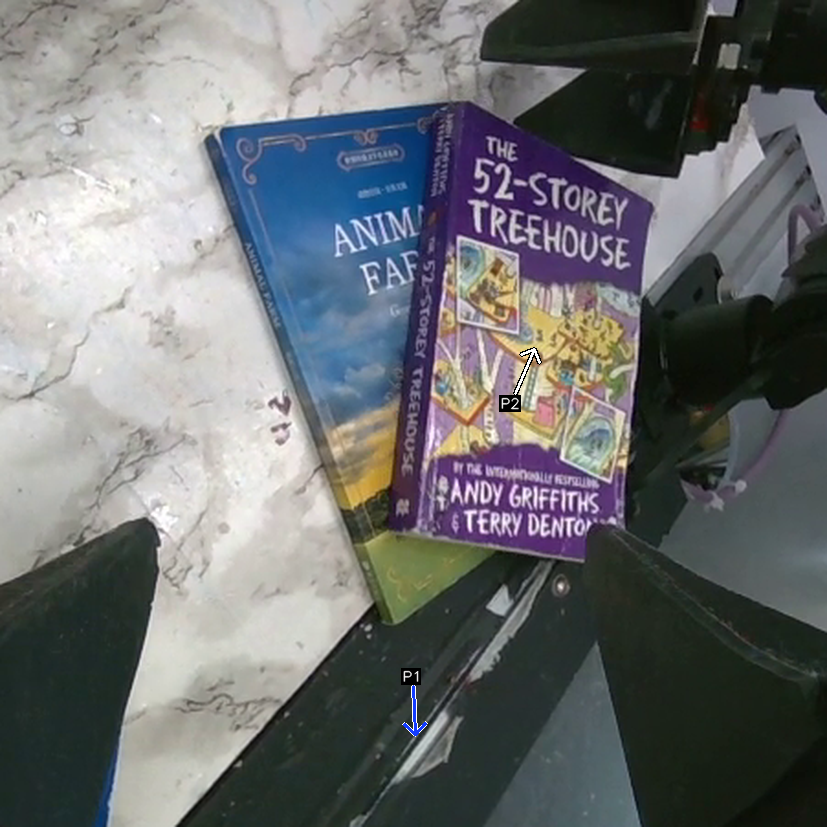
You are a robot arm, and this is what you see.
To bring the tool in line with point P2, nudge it right.
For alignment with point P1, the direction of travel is right.
